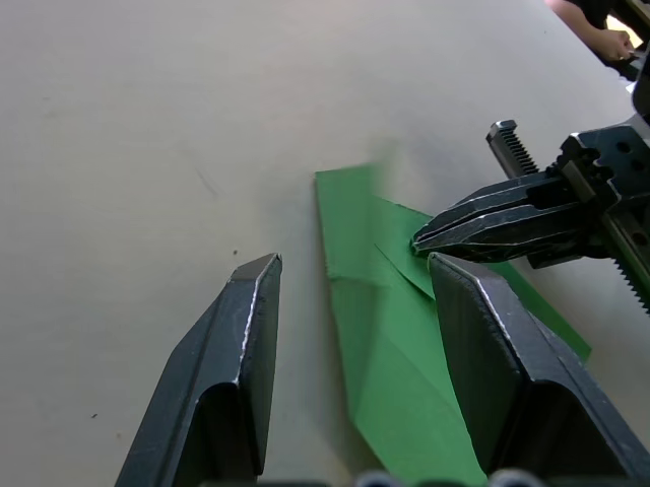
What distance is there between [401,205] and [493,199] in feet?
0.12

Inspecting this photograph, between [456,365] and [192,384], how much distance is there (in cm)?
5.2

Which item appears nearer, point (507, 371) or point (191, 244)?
point (507, 371)

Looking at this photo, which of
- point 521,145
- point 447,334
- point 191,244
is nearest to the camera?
point 447,334

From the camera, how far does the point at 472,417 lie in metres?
0.07

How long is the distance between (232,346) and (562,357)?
5.2 centimetres

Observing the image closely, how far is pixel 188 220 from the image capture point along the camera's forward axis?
0.13 m

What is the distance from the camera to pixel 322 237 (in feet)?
0.49

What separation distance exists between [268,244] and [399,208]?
0.206 ft

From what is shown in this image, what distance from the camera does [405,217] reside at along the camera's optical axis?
17.1 centimetres

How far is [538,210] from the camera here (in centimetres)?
14.8

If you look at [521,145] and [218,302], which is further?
[521,145]

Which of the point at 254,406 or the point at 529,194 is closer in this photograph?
the point at 254,406

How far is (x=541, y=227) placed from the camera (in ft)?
0.49

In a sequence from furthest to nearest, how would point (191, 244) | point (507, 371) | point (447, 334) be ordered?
point (191, 244) → point (447, 334) → point (507, 371)

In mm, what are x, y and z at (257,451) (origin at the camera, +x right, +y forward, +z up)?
(-12, 69, -36)

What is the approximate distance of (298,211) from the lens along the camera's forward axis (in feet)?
0.50

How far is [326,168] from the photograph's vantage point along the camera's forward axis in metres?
0.17

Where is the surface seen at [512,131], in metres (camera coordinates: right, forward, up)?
(0.089, 0.188, 0.053)

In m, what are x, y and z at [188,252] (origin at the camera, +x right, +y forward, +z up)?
(-0.044, 0.128, -0.003)

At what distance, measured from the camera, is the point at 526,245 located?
5.95 inches

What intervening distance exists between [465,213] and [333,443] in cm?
9.4
